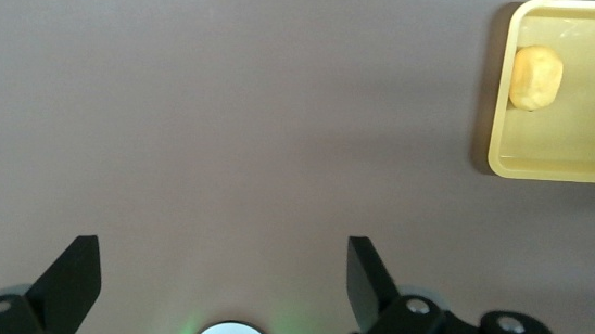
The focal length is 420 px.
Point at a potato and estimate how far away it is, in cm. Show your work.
Position in the image: (536, 77)
Endpoints: (531, 111), (541, 46)
Span in the image = √((541 - 531)² + (111 - 46)²) = 66 px
True span ≈ 9.1 cm
Depth = focal length × true span / span in the image = 420 × 9.1 / 66 = 57.9 cm
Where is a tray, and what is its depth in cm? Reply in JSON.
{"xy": [552, 166], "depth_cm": 62.3}
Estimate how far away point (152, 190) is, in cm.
67.1
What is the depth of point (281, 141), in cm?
64.4
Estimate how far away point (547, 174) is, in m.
0.615
